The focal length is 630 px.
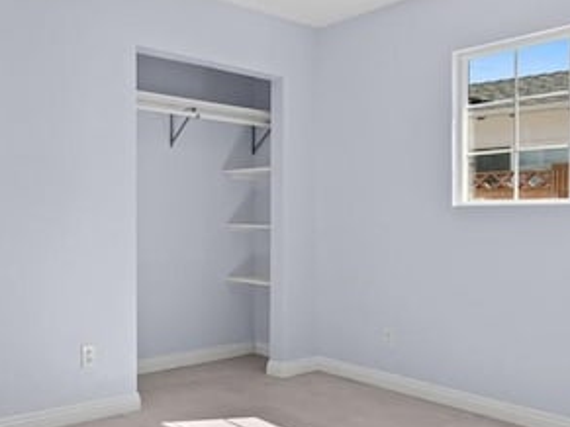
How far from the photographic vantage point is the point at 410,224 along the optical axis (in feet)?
13.7

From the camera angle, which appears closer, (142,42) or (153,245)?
(142,42)

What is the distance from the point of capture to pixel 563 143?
361 centimetres

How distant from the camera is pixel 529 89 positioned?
3.78 meters

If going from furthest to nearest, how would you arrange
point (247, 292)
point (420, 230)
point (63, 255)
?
1. point (247, 292)
2. point (420, 230)
3. point (63, 255)

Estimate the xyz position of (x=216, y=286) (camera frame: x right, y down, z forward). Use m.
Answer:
(-0.57, 0.60, 5.01)

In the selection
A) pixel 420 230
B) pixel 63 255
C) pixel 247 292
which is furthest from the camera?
pixel 247 292

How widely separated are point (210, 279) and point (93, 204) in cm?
174

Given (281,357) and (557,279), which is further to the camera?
(281,357)

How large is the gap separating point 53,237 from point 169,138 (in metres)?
1.72

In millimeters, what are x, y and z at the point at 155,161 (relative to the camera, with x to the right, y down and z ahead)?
(-985, -388, 4667)

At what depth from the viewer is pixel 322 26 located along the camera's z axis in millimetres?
4727

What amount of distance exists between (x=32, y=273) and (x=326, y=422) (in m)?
1.79

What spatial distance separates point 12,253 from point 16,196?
0.95 ft

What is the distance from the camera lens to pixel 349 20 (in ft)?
15.0

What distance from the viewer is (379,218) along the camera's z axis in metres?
4.34

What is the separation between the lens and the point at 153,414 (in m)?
3.48

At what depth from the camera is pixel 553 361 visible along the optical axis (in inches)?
137

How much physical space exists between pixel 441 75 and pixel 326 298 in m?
1.72

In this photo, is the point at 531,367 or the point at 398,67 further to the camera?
the point at 398,67

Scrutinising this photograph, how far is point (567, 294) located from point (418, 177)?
1.15 metres

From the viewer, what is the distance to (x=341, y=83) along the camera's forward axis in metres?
4.60

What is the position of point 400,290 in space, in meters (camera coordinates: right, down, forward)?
(0.74, 0.51, 4.20)
